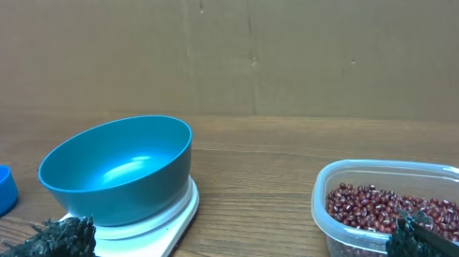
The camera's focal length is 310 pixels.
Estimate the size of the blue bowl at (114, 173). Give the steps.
Real size ≈ 13.7 cm
Edge pixels: (56, 197), (190, 144)
Apparent size = √((190 − 56)² + (197 − 144)²) = 144 px
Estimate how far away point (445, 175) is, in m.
0.306
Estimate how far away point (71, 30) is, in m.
0.716
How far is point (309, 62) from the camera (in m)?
0.589
